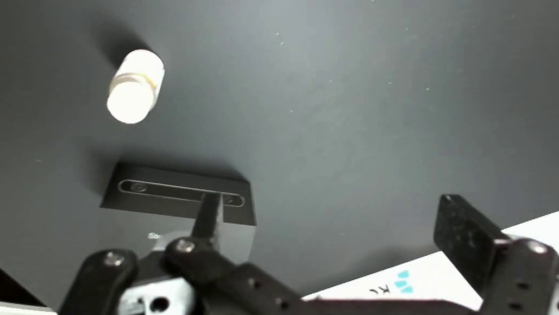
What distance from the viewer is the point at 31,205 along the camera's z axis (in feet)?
1.927

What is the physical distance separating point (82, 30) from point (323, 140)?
352mm

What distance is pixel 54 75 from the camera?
0.489 metres

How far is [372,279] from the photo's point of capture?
2.543ft

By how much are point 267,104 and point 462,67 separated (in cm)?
27.3

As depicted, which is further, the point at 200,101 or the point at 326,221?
the point at 326,221

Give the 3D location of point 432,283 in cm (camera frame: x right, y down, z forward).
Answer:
(29.0, 24.0, 77.4)

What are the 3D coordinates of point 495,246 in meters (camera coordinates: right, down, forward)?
(0.067, 0.028, 0.128)

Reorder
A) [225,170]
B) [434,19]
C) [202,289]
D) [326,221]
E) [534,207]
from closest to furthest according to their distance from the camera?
[202,289] < [434,19] < [225,170] < [326,221] < [534,207]

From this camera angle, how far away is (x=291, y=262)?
0.734m

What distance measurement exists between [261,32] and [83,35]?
215 mm

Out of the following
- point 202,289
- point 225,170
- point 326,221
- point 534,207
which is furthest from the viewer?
point 534,207

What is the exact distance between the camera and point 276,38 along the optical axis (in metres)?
0.507

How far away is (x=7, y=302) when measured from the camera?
1.038 meters

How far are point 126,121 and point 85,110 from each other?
0.137 meters

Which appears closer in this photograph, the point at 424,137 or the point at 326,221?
the point at 424,137

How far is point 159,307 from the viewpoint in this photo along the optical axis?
11.2cm

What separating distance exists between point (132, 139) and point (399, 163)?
0.410 meters

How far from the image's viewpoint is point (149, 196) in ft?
1.719

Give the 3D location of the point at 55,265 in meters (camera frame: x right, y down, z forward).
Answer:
(-0.384, 0.184, 0.660)

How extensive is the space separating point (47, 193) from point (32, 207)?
3.7cm

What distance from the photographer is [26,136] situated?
526 mm

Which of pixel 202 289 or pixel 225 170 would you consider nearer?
pixel 202 289
